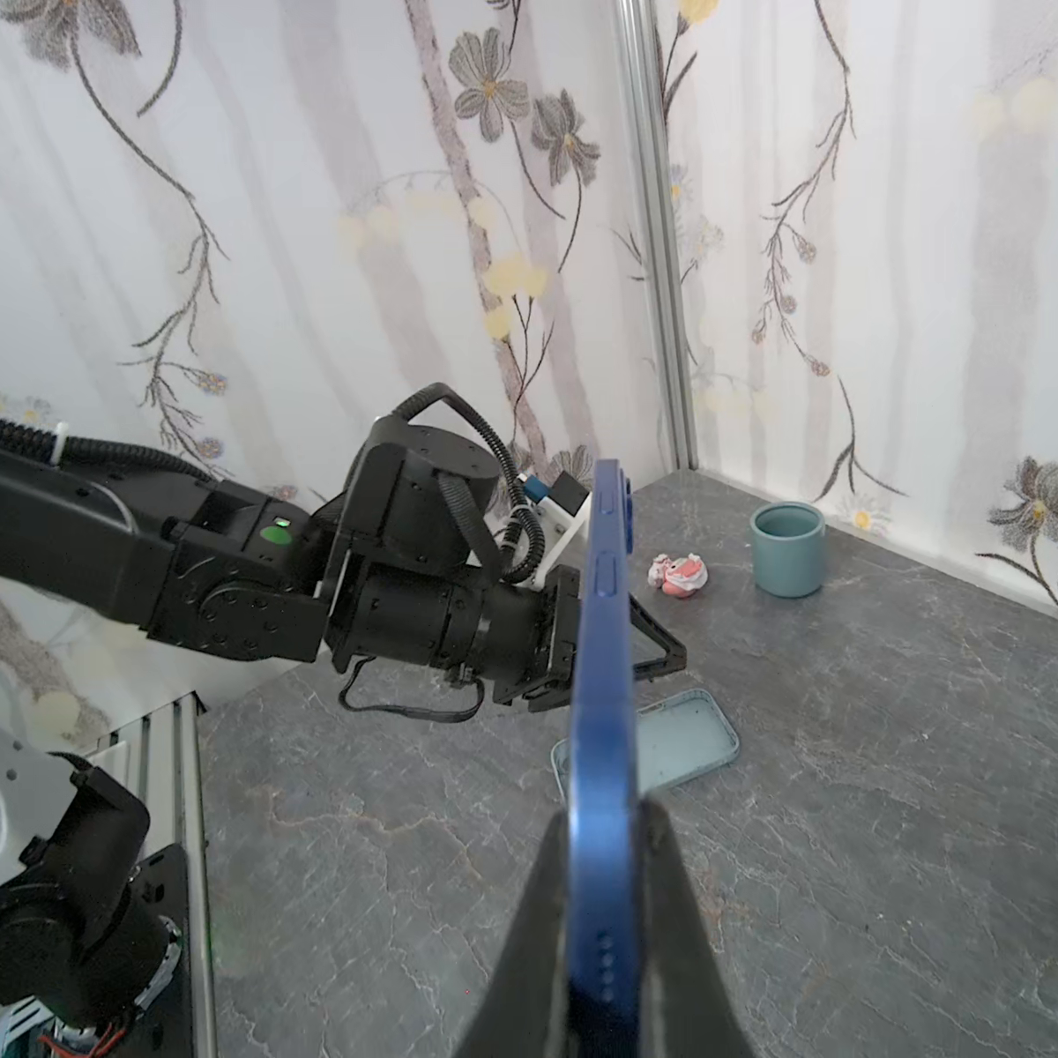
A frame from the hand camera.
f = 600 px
Prompt: A vertical partition drawn in the image halfway between the teal cup and the blue phone splits the picture in two. Which part holds the blue phone: right or left?
Response: left

Prompt: Turn this photo 90° to the right: does the blue phone end up below or above the teal cup?
Response: above

Prompt: A robot must reject the incorrect claim about distance to the camera. Which does it reject: the teal cup is nearer or the blue phone is nearer?
Response: the teal cup is nearer

Prompt: If the teal cup is ranked as more distant from the camera than the blue phone, is that ranking correct or wrong?
Response: correct

